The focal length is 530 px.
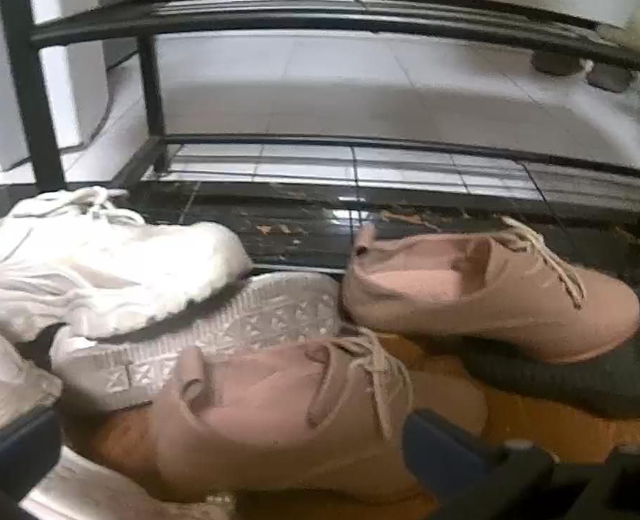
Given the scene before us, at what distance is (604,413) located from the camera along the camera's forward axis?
1.218 ft

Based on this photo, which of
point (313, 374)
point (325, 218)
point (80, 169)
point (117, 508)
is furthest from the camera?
point (80, 169)

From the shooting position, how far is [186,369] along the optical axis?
0.770ft

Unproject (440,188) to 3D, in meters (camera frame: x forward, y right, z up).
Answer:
(0.693, 0.163, 0.096)

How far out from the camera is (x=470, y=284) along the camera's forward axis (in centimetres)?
36.0

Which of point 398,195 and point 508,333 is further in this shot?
point 398,195

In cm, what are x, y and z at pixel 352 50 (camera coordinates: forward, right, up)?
(144.6, 10.9, 60.3)

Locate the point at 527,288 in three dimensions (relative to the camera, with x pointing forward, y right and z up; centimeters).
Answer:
(32.9, 13.8, -1.7)

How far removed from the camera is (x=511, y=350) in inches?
15.34

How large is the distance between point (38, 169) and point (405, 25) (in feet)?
1.002

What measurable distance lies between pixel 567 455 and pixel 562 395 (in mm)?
48

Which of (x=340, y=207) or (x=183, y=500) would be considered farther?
(x=340, y=207)

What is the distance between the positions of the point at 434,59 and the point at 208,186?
0.987 m

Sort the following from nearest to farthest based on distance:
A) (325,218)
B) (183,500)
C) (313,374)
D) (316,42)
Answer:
(183,500)
(313,374)
(325,218)
(316,42)

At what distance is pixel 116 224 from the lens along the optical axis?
0.327 meters

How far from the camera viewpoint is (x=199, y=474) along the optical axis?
0.814 ft

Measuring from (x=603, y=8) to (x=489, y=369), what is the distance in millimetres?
1708

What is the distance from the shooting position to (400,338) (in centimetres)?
38.3

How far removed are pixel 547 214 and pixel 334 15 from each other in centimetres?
45.0

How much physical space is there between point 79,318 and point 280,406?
5.80 inches

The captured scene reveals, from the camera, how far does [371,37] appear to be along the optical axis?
1.642 metres

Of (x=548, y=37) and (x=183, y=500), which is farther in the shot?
(x=548, y=37)

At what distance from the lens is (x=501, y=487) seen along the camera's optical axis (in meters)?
0.080
